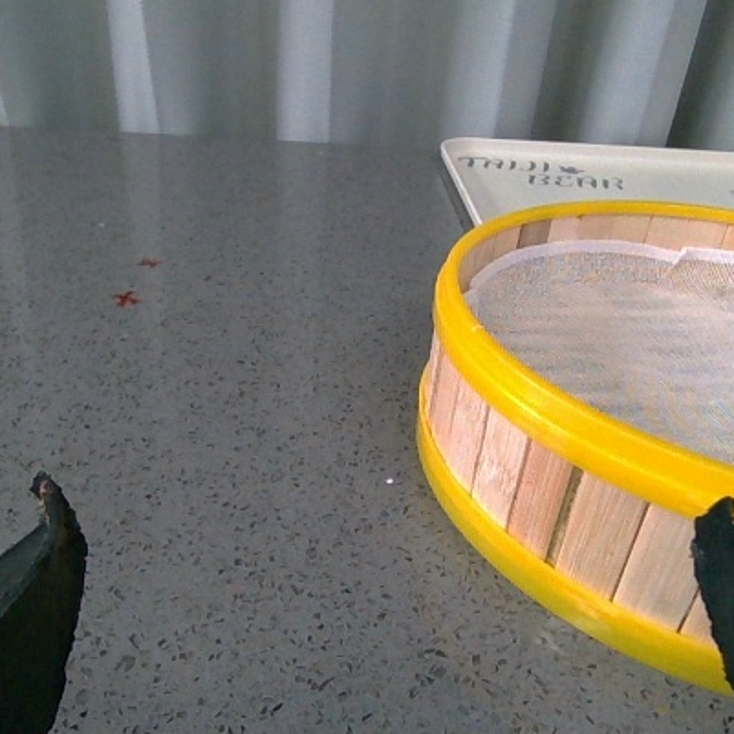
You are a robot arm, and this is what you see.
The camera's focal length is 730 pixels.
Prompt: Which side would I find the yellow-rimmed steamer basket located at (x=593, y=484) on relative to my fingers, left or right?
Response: right

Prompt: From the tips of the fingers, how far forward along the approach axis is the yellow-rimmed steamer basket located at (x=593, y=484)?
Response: 75 mm

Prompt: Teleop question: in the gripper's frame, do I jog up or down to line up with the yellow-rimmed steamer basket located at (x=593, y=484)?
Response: down

